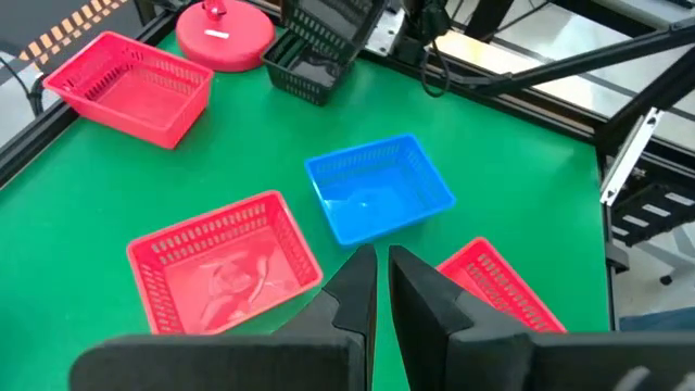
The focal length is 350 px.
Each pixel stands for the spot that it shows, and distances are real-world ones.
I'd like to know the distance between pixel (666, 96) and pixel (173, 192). 681 mm.
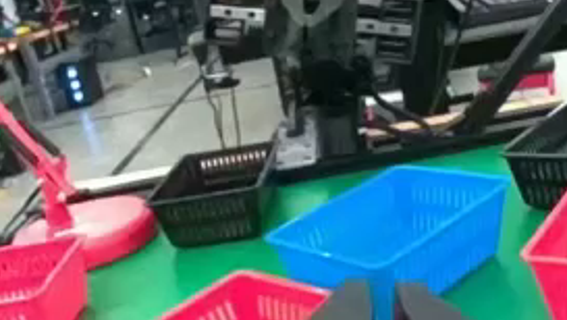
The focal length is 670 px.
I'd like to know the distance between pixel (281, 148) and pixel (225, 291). 399 mm.
